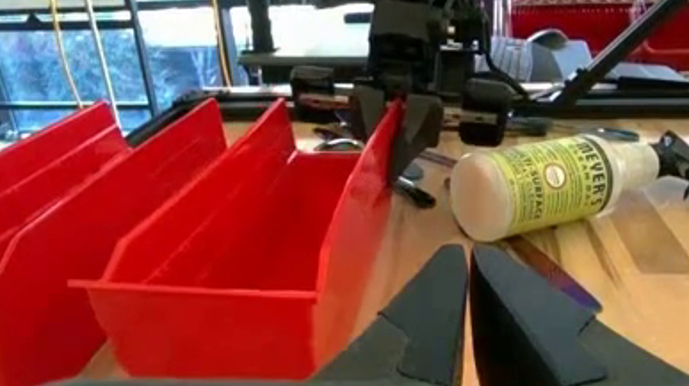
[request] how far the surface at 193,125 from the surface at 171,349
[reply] 9.6 inches.
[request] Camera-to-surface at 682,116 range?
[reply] 27.3 inches.
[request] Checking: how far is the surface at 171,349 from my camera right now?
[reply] 10.8 inches.
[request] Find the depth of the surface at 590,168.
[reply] 17.5 inches.
